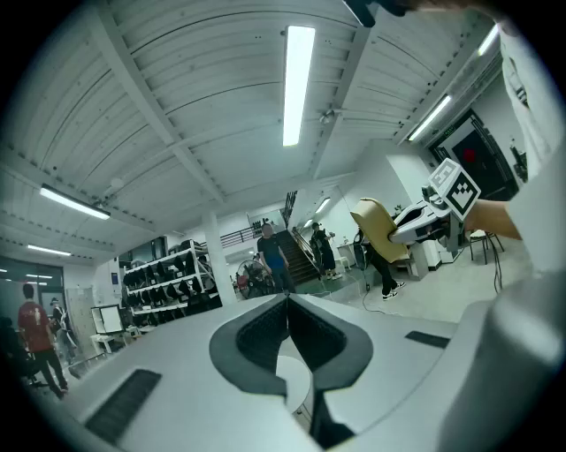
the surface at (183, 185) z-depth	1.89m
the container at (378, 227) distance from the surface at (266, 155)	2.15m
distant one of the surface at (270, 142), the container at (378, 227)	the surface at (270, 142)
